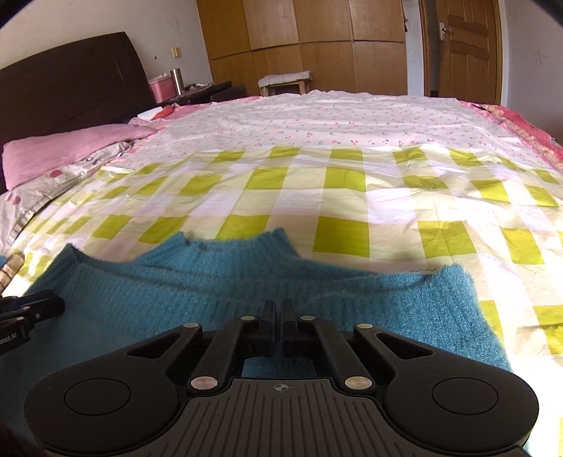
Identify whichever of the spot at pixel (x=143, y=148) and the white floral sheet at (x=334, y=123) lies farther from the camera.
The spot at pixel (x=143, y=148).
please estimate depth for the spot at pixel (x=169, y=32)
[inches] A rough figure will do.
About 54 in.
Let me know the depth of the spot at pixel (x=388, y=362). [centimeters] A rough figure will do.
About 6 cm.
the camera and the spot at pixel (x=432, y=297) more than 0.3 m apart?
No.
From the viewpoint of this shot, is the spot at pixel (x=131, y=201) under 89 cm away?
Yes.
